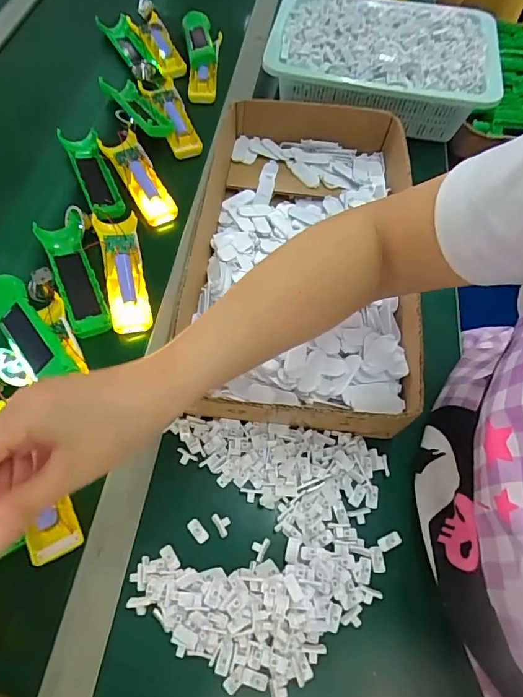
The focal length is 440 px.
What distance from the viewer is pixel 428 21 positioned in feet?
1.944

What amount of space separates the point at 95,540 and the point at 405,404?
0.983 feet

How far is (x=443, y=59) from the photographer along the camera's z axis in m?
0.577

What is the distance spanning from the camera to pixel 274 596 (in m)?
0.353

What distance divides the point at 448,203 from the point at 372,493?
0.259 metres

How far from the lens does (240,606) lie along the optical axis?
0.353 metres

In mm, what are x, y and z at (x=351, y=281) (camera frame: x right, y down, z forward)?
(66, -50, 331)

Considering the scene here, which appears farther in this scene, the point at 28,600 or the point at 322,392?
the point at 28,600

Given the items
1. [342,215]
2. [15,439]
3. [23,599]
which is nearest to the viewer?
[15,439]

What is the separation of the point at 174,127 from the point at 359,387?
423mm

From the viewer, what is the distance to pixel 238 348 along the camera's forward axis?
0.962ft

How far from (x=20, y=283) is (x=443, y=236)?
1.380 feet

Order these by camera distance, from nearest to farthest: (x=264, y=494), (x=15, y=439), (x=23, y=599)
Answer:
1. (x=15, y=439)
2. (x=264, y=494)
3. (x=23, y=599)

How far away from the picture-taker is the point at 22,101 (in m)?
0.773

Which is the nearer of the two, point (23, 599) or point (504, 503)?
point (504, 503)

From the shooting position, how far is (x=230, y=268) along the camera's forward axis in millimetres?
473

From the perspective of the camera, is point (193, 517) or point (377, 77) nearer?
point (193, 517)

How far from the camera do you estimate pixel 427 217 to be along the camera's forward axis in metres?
0.337

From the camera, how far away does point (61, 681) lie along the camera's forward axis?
1.040 ft

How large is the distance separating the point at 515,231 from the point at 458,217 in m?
0.033

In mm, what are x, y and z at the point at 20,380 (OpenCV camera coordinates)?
(-241, 32, 428)

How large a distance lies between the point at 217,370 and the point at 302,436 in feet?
0.581

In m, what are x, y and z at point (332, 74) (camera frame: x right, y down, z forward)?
(0.089, -0.347, 0.557)
